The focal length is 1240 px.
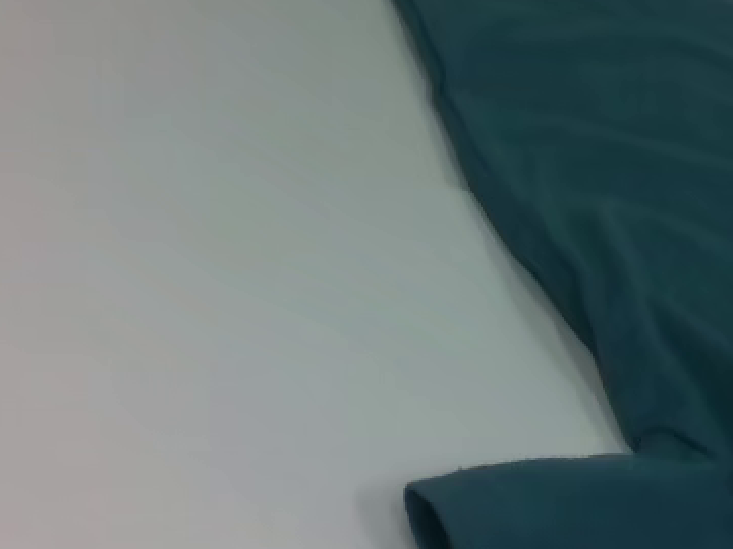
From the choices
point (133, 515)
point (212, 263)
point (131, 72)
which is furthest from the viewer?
point (131, 72)

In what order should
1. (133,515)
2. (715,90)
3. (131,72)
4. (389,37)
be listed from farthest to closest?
(715,90), (389,37), (131,72), (133,515)

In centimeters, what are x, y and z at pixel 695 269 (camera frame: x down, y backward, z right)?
(-0.2, -39.7, 10.7)

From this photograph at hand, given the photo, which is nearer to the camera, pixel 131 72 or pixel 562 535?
pixel 562 535

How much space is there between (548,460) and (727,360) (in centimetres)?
7.9

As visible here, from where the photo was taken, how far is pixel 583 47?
1.808 ft

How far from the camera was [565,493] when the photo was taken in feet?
0.919

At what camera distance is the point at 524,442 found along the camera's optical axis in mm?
296

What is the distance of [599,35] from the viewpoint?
1.878 ft

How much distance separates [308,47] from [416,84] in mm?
42

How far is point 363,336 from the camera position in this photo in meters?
0.313

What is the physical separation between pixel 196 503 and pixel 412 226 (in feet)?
0.459

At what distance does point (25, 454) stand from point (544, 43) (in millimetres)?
352

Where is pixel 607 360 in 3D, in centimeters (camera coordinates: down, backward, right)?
(2.3, -33.0, 6.5)

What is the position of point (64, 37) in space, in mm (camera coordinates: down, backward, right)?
(-76, -401, -95)

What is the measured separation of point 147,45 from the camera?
41.5 cm

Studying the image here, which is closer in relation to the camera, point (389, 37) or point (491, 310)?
point (491, 310)

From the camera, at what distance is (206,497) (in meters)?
0.251

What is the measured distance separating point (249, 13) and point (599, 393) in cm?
21.9

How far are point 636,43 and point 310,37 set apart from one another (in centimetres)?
19.3

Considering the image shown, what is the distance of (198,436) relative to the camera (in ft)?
0.871

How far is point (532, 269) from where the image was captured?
1.199ft

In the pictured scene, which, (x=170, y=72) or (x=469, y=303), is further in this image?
(x=170, y=72)
